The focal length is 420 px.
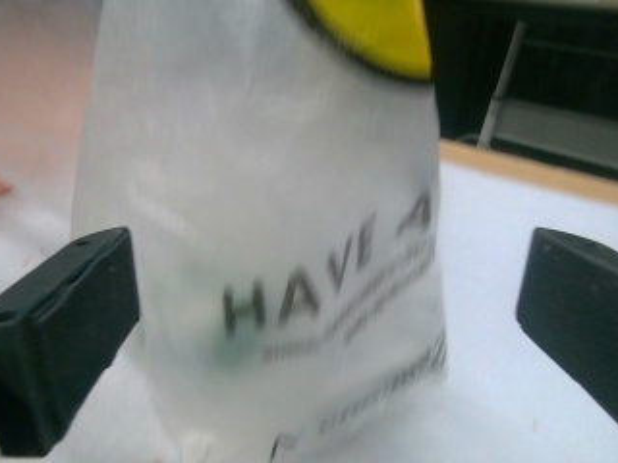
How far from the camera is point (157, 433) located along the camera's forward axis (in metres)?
0.173

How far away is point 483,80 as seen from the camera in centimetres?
152.1

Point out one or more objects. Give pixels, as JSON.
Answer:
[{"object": "bag", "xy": [271, 290]}]

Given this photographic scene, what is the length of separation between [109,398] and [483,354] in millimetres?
179

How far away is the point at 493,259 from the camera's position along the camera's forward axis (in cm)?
26.9

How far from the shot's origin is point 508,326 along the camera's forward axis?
22.6 centimetres

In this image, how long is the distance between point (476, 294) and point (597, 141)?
1492mm

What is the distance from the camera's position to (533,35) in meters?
1.365

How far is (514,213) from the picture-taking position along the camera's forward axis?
0.319 meters

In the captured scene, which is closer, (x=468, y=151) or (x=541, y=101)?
(x=468, y=151)

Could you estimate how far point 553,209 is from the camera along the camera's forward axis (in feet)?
1.074

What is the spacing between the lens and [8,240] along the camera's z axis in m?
0.276

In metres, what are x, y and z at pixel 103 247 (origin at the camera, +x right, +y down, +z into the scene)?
(-0.039, 0.003, 0.079)

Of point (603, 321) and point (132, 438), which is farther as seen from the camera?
point (132, 438)

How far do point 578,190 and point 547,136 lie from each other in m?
1.294

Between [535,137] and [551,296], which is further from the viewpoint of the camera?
[535,137]

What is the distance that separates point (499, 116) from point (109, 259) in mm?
1697

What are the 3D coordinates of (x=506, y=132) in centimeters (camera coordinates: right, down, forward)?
(72.8, -36.7, 157.1)
